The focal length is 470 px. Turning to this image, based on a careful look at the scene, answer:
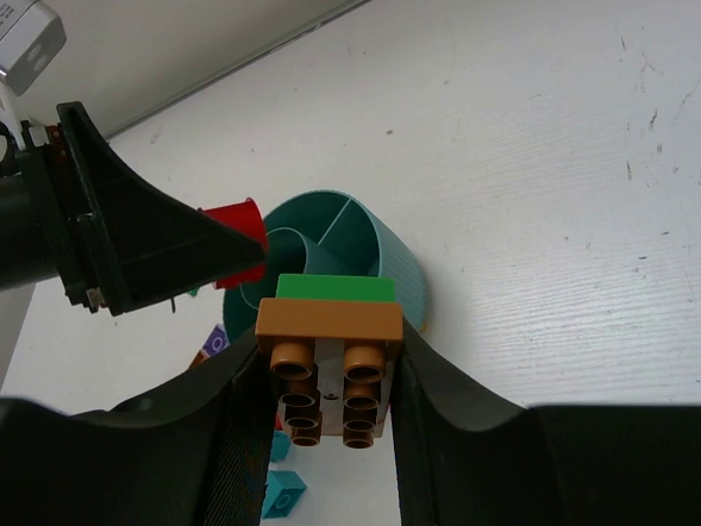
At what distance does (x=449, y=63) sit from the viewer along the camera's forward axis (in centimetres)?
47.3

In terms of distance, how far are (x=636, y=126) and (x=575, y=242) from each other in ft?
0.330

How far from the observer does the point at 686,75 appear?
339 millimetres

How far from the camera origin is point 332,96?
557 millimetres

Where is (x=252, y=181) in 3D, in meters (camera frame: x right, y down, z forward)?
(-0.121, -0.101, 0.582)

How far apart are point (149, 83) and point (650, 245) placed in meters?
0.786

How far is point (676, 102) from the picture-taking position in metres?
0.336

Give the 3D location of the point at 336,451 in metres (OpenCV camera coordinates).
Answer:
(-0.012, 0.156, 0.384)

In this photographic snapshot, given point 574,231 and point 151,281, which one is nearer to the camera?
point 151,281

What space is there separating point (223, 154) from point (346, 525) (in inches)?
19.04

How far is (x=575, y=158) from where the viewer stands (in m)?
0.362

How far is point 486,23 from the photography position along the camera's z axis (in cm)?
46.6

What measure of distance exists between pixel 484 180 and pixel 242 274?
232 millimetres

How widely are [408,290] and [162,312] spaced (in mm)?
373

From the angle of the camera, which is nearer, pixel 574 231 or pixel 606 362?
pixel 606 362

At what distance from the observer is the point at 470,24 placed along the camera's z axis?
47.8 cm

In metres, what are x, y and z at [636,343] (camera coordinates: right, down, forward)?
(0.184, 0.052, 0.295)

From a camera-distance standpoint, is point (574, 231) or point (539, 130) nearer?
point (574, 231)

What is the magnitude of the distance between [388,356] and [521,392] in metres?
0.248

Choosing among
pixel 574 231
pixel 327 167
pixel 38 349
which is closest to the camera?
pixel 574 231

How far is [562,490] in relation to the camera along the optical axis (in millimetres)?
31

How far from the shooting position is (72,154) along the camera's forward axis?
0.692ft

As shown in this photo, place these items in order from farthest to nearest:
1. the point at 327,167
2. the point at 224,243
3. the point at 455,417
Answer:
1. the point at 327,167
2. the point at 224,243
3. the point at 455,417
